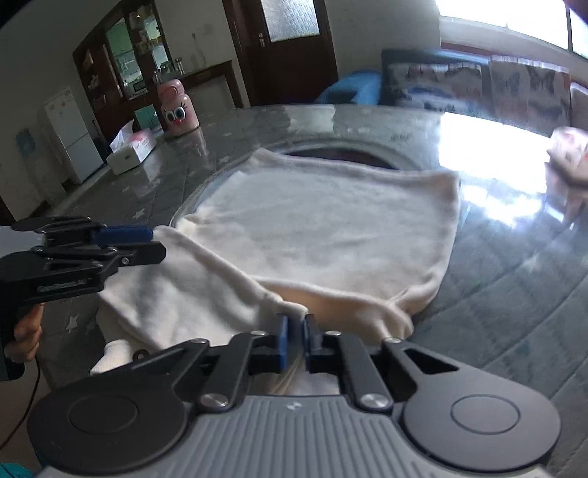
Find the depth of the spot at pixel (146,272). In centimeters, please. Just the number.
22.0
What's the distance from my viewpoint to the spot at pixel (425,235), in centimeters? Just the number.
22.2
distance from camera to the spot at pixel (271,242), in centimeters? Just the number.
25.4
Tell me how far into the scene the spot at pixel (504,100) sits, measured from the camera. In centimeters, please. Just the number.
106.3
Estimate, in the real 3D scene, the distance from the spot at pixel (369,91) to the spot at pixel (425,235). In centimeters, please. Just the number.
130.3
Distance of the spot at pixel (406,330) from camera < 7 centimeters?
No.
